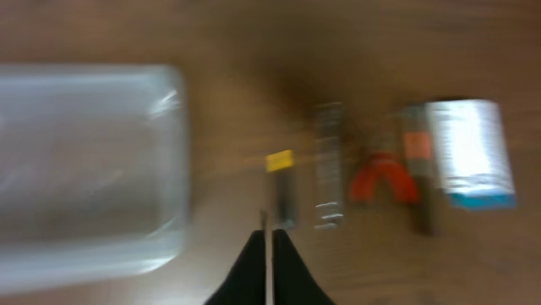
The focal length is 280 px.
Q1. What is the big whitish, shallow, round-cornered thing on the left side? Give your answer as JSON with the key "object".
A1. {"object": "tray"}

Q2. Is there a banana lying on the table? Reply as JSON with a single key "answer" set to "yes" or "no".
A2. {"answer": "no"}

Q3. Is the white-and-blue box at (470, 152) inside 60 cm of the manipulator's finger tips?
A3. yes

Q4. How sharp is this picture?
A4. The picture is quite blurry, with soft edges on everything.

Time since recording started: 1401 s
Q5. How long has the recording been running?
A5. 1401 seconds

